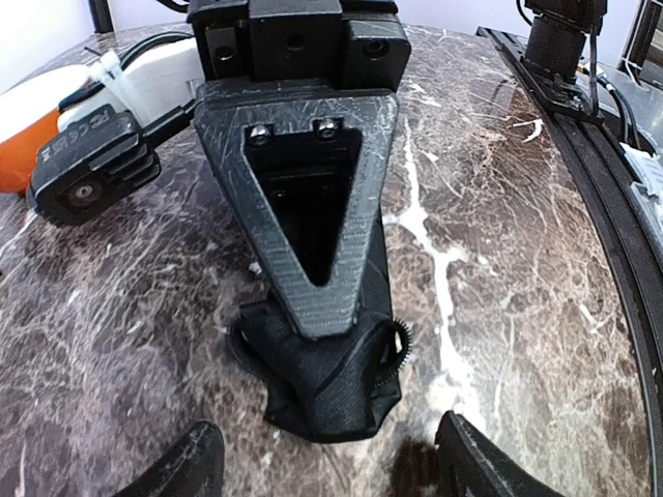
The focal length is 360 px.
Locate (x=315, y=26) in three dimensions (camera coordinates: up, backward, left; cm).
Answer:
(6.3, -8.7, 0.2)

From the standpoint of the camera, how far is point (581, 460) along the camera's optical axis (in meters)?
0.09

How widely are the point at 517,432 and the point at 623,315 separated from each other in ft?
0.29

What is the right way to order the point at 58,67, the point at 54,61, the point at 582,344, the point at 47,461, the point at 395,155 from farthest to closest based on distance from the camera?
the point at 54,61 > the point at 58,67 > the point at 395,155 > the point at 582,344 > the point at 47,461

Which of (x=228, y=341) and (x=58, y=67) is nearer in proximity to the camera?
(x=228, y=341)

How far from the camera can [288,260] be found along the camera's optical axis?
99 mm

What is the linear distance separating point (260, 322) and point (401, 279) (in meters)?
0.07

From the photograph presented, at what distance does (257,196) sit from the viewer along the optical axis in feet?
0.33

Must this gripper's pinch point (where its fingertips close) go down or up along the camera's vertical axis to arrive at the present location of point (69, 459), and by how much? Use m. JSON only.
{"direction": "down", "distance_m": 0.020}

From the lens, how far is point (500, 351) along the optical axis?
12.0cm

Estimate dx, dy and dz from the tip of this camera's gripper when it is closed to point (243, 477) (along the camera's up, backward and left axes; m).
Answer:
(-0.016, 0.000, 0.027)

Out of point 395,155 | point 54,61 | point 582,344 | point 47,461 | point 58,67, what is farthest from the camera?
point 54,61

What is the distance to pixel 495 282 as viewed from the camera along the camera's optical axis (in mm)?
141

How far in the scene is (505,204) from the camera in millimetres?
174

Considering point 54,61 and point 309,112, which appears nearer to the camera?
point 309,112

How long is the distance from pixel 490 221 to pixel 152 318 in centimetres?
16.2

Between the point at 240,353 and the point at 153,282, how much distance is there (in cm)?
5.7

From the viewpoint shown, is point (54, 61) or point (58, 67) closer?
point (58, 67)

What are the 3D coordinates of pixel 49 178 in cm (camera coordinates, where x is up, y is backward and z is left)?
(2.5, -9.9, 9.8)

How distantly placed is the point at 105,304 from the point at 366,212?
115 millimetres

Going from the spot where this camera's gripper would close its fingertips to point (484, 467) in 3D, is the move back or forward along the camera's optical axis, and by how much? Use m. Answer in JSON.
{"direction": "back", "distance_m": 0.031}

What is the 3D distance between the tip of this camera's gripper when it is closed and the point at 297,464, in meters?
0.02

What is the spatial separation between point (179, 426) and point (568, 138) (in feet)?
1.03

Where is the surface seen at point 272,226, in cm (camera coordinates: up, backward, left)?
(0.7, -9.9, 1.4)

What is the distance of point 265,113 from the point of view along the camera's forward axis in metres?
0.10

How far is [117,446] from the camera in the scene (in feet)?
0.31

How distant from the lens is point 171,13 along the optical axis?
0.54 metres
